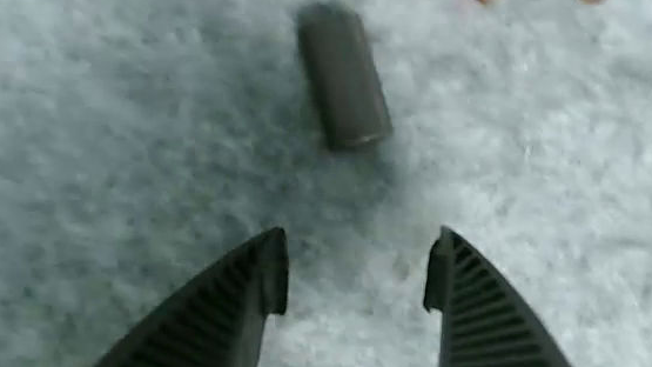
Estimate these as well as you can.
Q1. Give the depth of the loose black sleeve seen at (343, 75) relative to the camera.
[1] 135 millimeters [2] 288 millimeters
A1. [1] 135 millimeters

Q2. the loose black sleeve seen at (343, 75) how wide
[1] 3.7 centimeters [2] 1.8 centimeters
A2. [2] 1.8 centimeters

